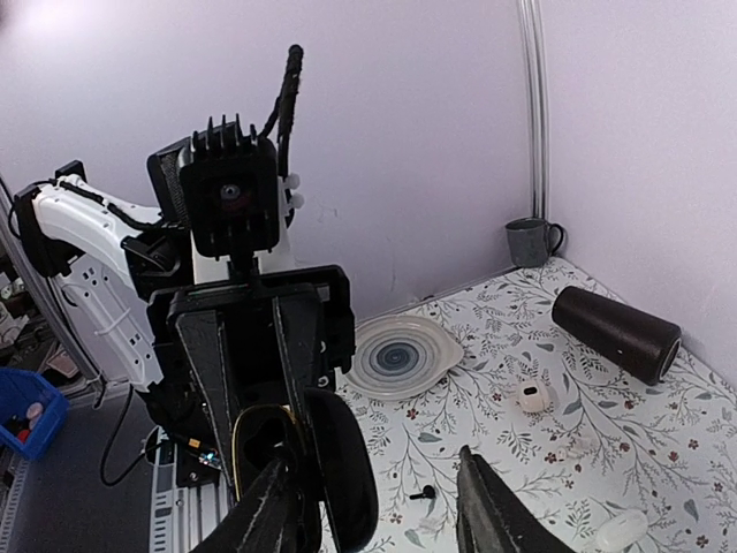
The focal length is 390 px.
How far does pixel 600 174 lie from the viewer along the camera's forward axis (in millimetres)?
612

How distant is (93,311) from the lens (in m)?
0.397

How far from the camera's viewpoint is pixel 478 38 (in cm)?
60.9

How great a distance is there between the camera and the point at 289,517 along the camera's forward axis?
0.088m

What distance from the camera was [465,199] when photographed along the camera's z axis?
29.99 inches

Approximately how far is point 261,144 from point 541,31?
732mm

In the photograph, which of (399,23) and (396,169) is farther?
(396,169)

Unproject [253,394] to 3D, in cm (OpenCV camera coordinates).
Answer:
(-5.7, 5.9, 18.0)

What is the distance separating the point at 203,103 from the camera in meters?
0.534

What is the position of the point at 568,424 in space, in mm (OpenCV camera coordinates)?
(272, 206, 465)

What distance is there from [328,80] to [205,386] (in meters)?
0.570

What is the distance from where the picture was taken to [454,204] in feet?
2.487

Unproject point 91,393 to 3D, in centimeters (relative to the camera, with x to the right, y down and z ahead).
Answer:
(-59.2, 25.3, 66.4)

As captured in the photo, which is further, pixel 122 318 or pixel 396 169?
pixel 396 169

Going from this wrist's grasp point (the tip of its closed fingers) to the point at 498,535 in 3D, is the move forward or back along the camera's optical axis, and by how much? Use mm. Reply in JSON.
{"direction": "back", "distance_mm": 32}

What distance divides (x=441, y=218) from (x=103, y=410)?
787 millimetres

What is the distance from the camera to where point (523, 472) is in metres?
0.424

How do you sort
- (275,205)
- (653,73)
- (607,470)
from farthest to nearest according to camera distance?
1. (653,73)
2. (607,470)
3. (275,205)

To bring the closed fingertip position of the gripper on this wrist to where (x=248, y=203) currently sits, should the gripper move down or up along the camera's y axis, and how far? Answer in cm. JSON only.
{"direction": "up", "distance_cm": 7.8}

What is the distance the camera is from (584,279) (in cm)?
71.7

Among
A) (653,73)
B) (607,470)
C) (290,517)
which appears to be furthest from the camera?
(653,73)

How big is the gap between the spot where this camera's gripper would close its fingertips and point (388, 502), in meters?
0.406

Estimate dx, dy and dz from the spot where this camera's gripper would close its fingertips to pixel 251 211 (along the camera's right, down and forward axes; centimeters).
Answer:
(-4.5, -7.6, 4.7)

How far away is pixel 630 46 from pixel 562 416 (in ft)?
1.838

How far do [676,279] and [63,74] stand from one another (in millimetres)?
1032

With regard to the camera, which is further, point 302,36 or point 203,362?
point 302,36

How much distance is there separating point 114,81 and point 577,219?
872 millimetres
